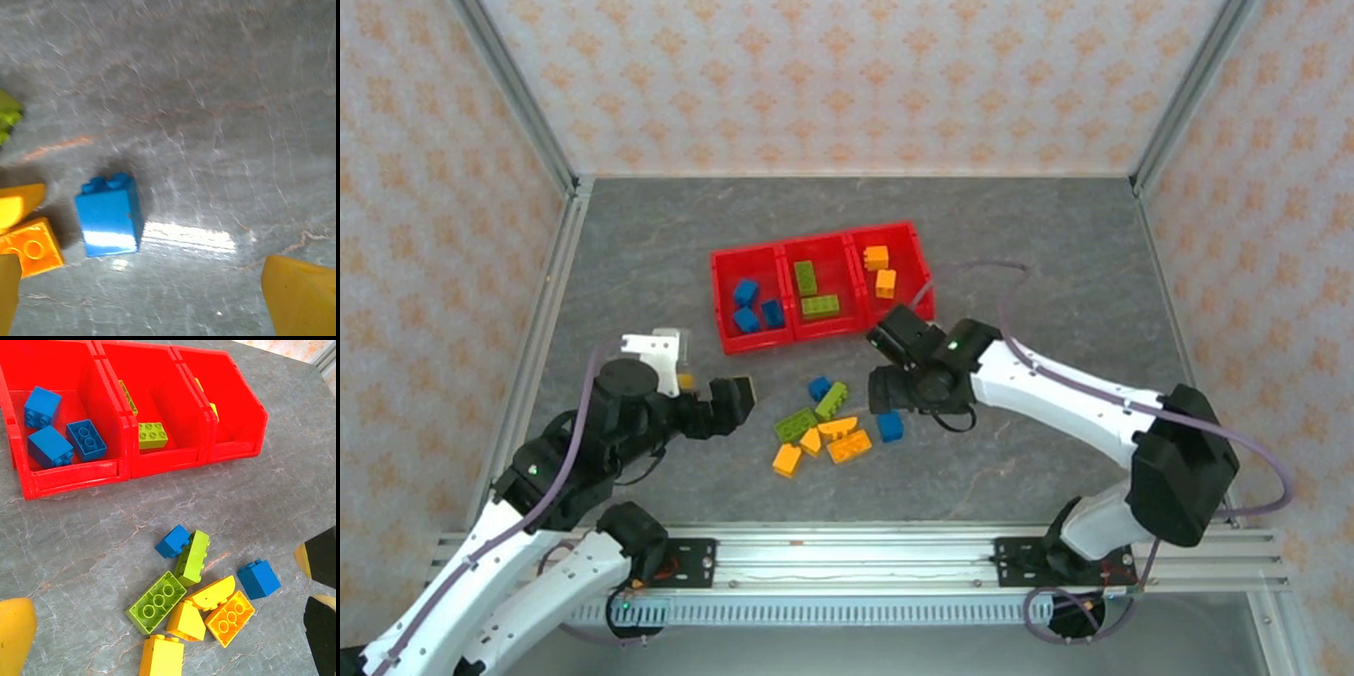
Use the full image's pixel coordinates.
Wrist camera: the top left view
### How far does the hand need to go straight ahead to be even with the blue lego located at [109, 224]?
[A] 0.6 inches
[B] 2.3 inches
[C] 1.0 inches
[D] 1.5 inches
B

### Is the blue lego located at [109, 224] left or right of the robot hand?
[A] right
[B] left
B

